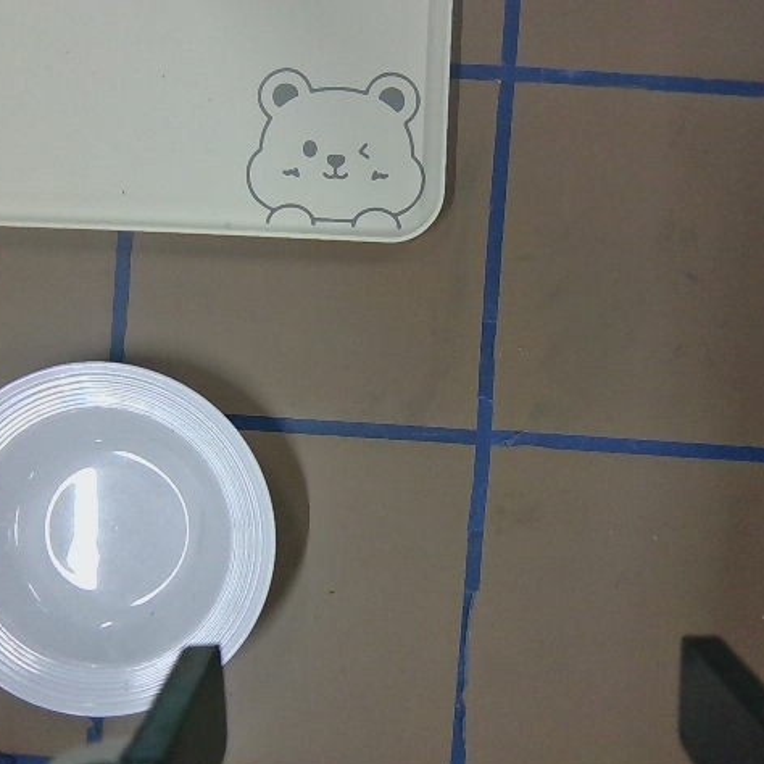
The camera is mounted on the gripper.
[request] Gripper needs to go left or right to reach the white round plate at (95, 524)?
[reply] left
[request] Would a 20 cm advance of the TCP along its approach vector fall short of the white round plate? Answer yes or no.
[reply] Yes
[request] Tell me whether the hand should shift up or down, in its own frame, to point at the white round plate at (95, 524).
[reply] Down
